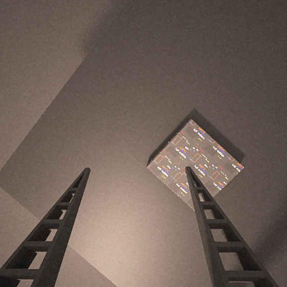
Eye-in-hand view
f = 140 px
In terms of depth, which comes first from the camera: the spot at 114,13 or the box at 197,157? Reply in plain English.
Between the spot at 114,13 and the box at 197,157, the one more in the foreground is the box at 197,157.
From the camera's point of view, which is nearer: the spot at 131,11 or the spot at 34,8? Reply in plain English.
Between the spot at 131,11 and the spot at 34,8, the one more in the foreground is the spot at 131,11.
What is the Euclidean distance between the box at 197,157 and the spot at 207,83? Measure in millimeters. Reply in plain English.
The actual distance between the box at 197,157 and the spot at 207,83 is close to 189 millimeters.
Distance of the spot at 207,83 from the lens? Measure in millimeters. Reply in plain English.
The camera is separated from the spot at 207,83 by 365 millimeters.
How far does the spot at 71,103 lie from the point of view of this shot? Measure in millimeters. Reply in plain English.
The distance from the camera to the spot at 71,103 is 391 millimeters.
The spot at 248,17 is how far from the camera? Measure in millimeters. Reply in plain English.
The distance from the camera to the spot at 248,17 is 346 millimeters.
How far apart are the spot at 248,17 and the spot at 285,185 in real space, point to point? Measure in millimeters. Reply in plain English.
In the real scene, the spot at 248,17 and the spot at 285,185 are separated by 432 millimeters, point to point.
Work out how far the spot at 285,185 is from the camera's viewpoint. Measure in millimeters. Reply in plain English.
The estimated depth of the spot at 285,185 from the camera is 375 millimeters.
